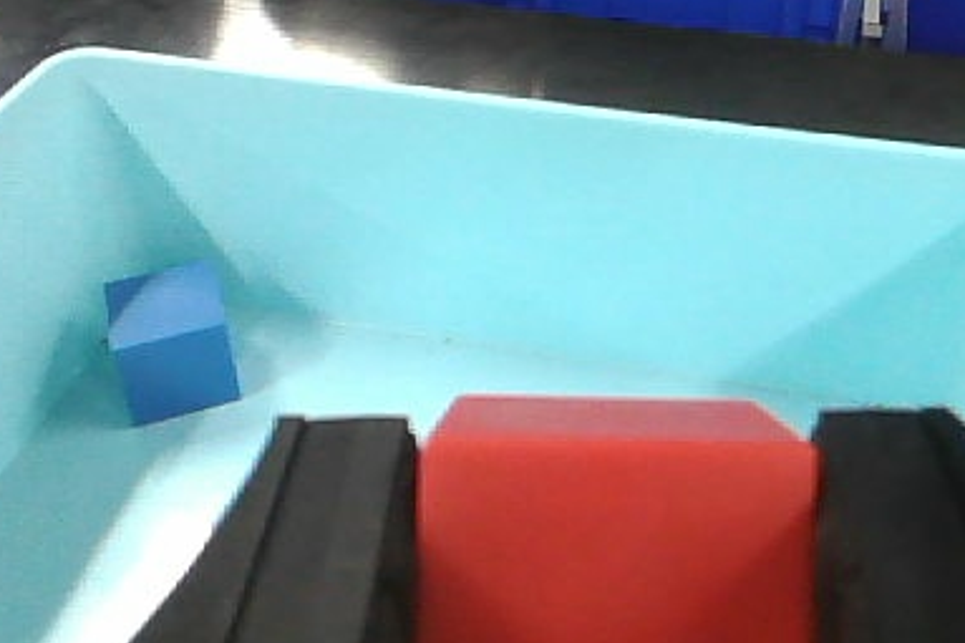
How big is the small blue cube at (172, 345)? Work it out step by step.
Physical size ~ 4.6 cm
Endpoints: (155, 274), (188, 411)
Apparent size = sqrt((188 - 155)**2 + (411 - 274)**2) = 141 px
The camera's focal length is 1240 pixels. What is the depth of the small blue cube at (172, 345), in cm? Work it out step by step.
Distance = focal length * physical size / apparent size = 1240 * 4.6 / 141 = 40.5 cm
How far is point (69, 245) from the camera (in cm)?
40.9
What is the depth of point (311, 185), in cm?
41.7
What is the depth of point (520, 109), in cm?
38.5
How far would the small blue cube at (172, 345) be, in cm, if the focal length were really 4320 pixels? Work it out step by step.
Distance = focal length * physical size / apparent size = 4320 * 4.6 / 141 = 140.9 cm
